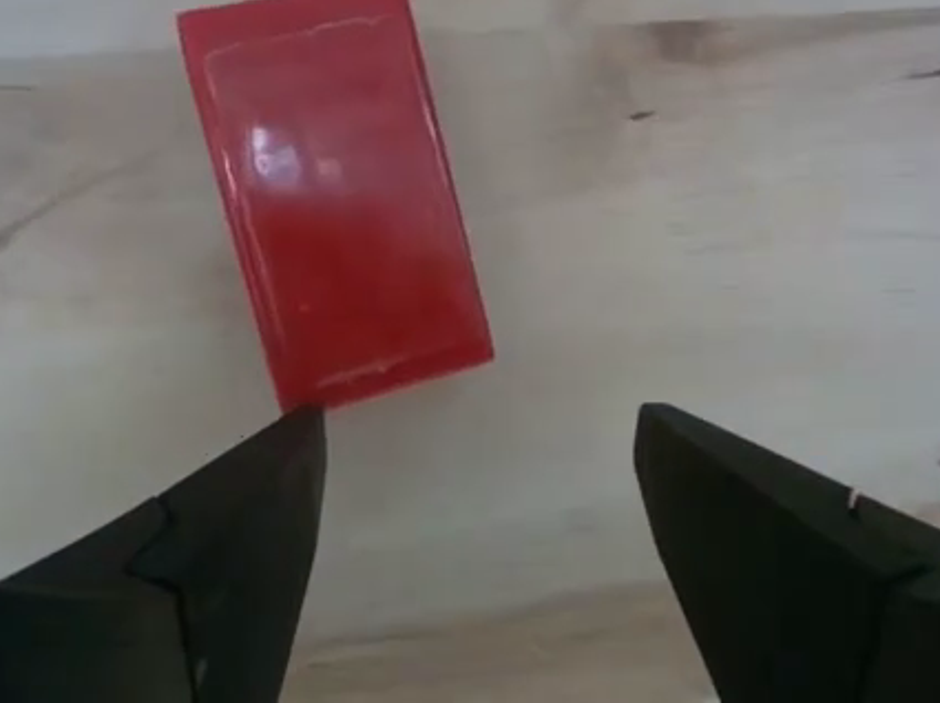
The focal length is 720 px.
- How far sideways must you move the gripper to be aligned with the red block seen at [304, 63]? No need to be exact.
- Left by 1 inch.
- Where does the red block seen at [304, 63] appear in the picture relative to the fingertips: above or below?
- The red block seen at [304, 63] appears above the fingertips in the picture.
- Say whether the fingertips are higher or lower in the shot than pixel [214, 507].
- In the shot, the fingertips appear higher than pixel [214, 507].
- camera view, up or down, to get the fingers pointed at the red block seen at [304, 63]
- Up.
